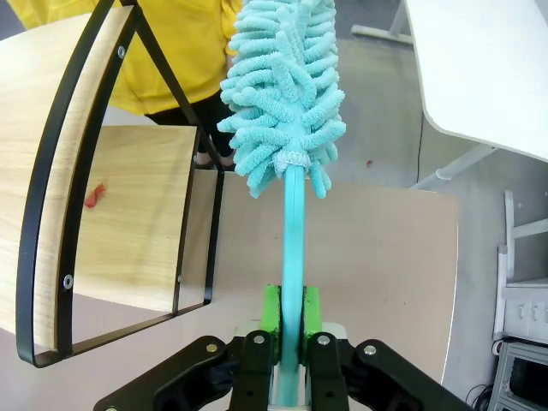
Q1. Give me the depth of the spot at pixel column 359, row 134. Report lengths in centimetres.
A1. Approximately 137.5 centimetres.

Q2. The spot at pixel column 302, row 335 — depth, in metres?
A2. Somewhere near 0.136 metres.

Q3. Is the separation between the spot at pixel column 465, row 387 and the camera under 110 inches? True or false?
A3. true

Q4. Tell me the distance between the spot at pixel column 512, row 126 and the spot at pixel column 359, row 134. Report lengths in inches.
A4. The distance is about 37.3 inches.

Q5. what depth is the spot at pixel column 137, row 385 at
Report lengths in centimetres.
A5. The camera is 8.8 centimetres from the spot at pixel column 137, row 385.

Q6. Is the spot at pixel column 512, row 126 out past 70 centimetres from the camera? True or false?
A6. false

